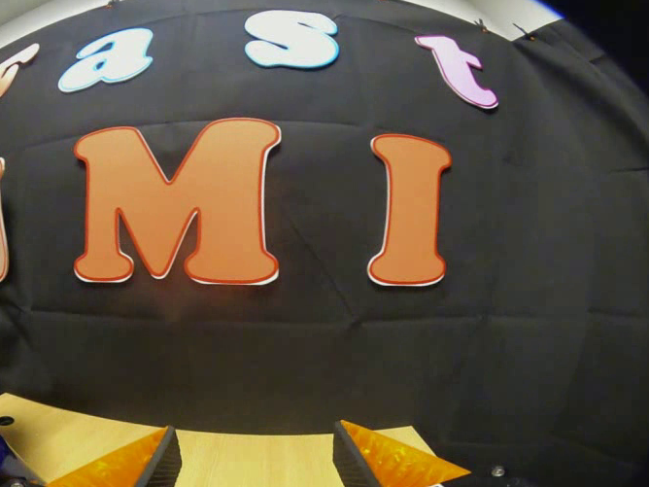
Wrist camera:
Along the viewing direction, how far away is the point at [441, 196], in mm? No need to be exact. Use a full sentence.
The camera is separated from the point at [441, 196] by 520 millimeters.

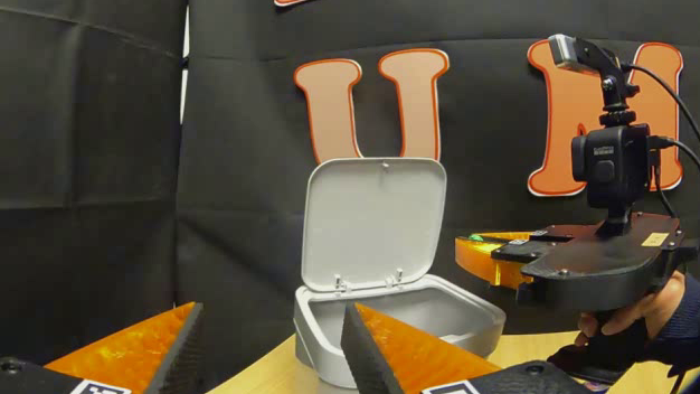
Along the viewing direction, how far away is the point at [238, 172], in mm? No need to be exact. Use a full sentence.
The camera is separated from the point at [238, 172] by 822 millimeters.

